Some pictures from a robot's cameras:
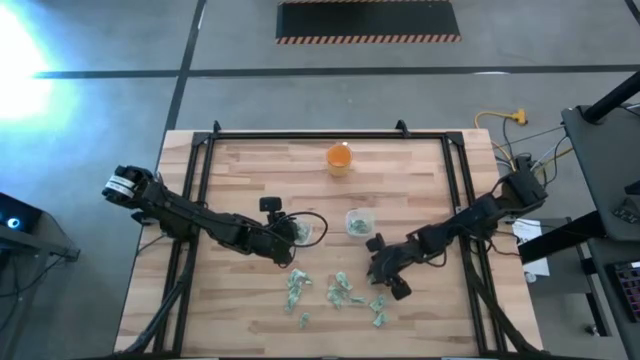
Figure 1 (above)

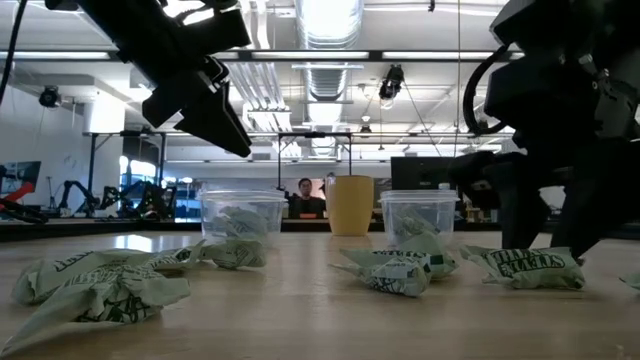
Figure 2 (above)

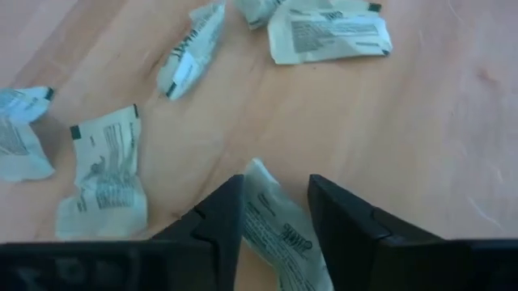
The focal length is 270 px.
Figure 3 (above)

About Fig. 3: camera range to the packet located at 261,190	10.6 cm.
